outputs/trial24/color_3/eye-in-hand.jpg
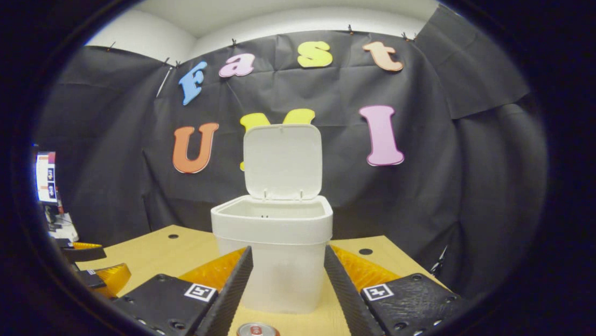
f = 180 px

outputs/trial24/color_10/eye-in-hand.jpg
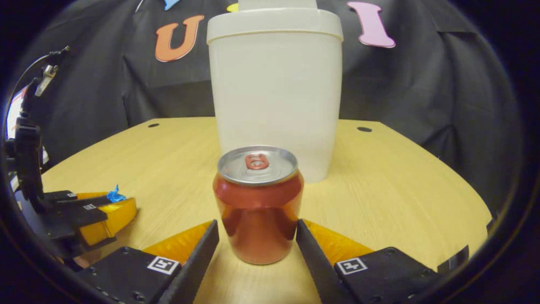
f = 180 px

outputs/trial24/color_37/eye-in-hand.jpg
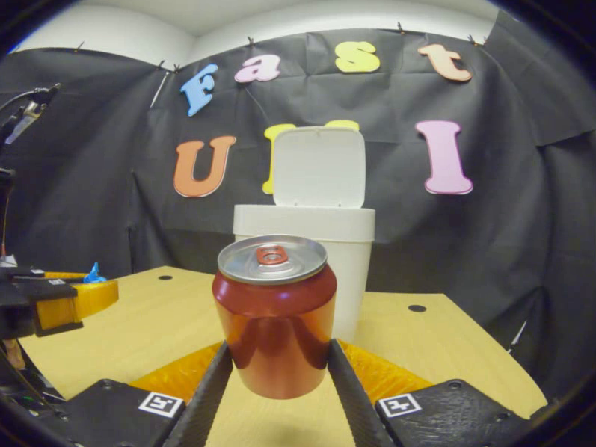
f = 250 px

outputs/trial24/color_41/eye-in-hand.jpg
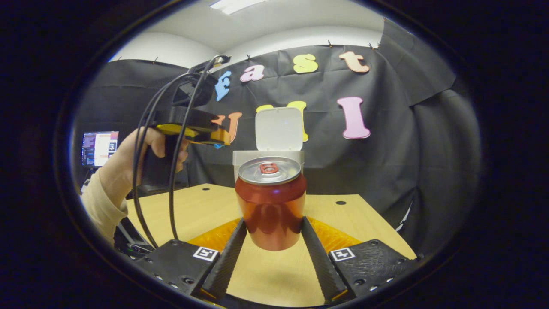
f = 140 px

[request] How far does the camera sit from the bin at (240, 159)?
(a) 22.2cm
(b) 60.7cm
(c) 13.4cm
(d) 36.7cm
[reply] d
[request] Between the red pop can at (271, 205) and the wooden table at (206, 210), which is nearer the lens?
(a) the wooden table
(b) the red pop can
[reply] b
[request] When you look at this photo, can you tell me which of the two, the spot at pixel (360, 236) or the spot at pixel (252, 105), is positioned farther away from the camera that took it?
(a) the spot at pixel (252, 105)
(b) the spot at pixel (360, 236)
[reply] a
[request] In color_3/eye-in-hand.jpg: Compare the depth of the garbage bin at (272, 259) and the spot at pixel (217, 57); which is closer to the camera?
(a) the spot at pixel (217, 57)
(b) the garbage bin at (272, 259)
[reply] b
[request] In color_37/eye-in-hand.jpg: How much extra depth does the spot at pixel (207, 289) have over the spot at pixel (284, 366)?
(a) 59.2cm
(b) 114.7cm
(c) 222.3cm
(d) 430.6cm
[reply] a
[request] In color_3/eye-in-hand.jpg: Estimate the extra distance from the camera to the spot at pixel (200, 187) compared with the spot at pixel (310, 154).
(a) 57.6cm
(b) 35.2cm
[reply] b
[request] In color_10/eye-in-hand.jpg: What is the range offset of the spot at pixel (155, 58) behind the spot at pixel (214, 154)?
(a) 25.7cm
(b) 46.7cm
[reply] a
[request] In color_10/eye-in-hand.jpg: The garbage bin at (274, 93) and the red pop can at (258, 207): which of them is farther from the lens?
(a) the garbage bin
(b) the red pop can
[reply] a
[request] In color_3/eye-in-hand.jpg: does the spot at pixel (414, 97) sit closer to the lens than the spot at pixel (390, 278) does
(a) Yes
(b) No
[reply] b
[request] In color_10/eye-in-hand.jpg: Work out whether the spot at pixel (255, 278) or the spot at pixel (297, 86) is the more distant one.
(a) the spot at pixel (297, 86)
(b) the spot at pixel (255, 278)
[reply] a
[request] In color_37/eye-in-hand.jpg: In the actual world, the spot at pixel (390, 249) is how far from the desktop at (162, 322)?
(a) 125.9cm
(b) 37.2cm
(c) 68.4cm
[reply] c
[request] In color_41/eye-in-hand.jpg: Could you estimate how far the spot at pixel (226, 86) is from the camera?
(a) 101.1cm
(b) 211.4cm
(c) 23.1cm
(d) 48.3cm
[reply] a
